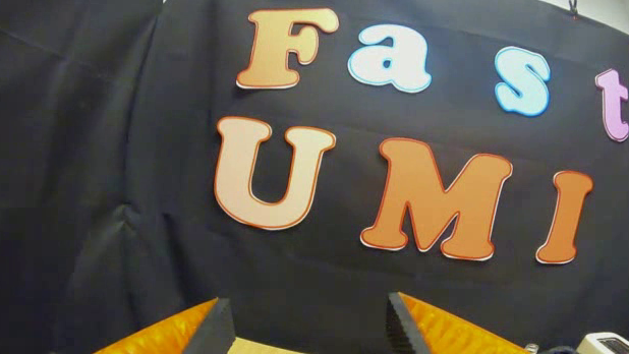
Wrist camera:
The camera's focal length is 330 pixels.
**Question:** Now determine: the point at (x=220, y=77) or the point at (x=485, y=242), which is farther from the camera? Answer in a sentence.
**Answer:** Between the point at (x=220, y=77) and the point at (x=485, y=242), the more distant from the lens is the point at (x=220, y=77).

**Question:** Estimate the distance between the camera and the point at (x=296, y=192). Answer in a sentence.
**Answer:** The camera is separated from the point at (x=296, y=192) by 80.5 centimeters.

**Question:** So how far away from us is the point at (x=402, y=249) in this picture? Answer in a sentence.
**Answer:** From the lens, the point at (x=402, y=249) is about 76.2 centimeters away.

**Question:** depth of the point at (x=438, y=215)
Answer in a sentence.
**Answer:** Measured from the camera, the point at (x=438, y=215) is 74.5 centimeters away.

**Question:** Are the camera and the point at (x=500, y=160) less than 36 centimeters apart? Yes or no?
**Answer:** no

